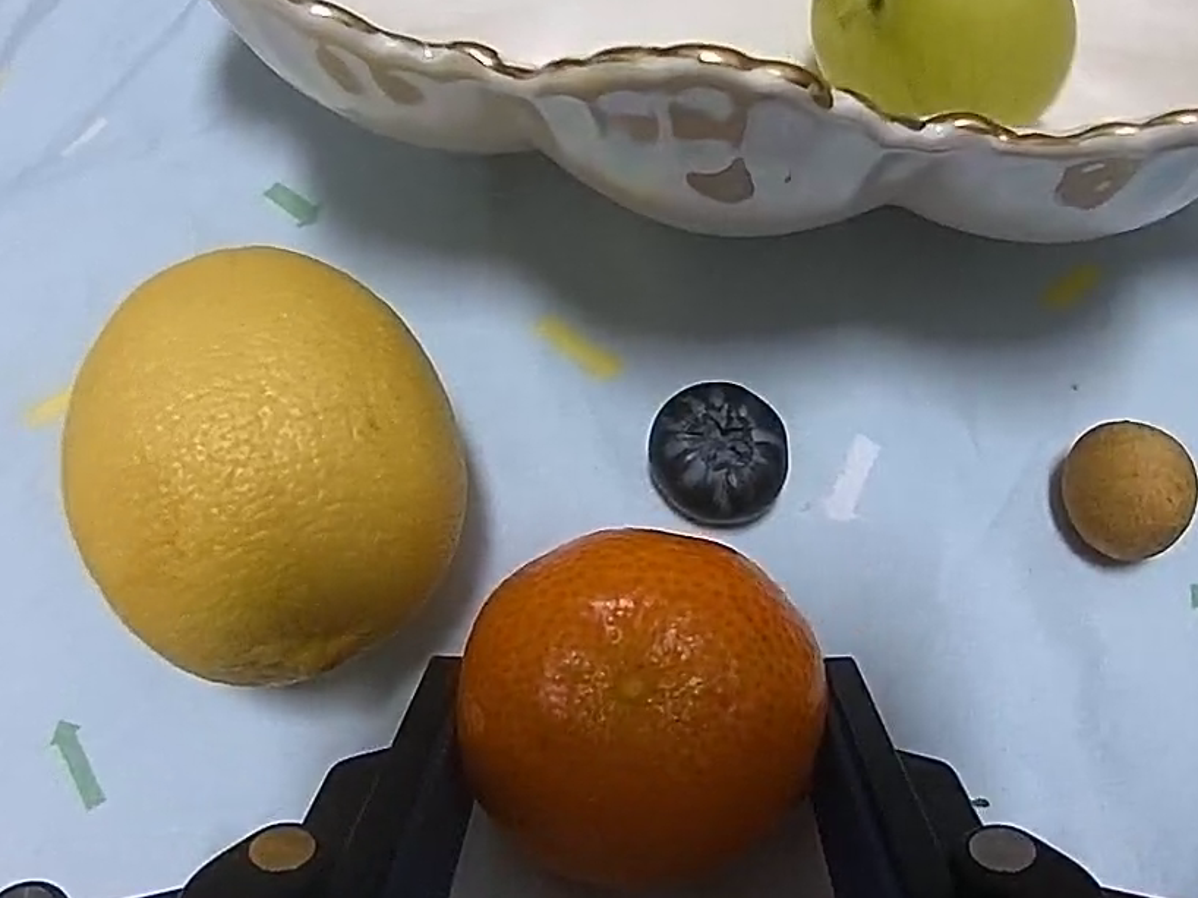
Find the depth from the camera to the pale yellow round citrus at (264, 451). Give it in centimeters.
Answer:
9.4 cm
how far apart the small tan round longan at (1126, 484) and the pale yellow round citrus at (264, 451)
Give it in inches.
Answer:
4.7 in
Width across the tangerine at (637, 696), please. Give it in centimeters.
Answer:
4.2 cm
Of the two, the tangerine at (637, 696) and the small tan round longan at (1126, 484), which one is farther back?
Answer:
the small tan round longan
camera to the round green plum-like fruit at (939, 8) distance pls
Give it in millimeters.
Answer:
125 mm
